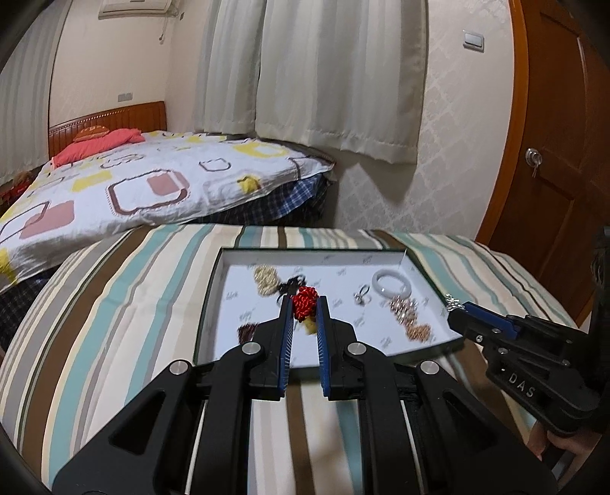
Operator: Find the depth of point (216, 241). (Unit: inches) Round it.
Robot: approx. 17 in
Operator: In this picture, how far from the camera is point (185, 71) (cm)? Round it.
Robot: approx. 155 cm
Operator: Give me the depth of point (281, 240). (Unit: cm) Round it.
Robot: approx. 45 cm
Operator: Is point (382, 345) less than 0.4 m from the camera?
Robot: yes
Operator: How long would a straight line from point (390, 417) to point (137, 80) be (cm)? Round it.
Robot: approx. 291 cm
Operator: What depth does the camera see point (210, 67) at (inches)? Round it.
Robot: approx. 44 in
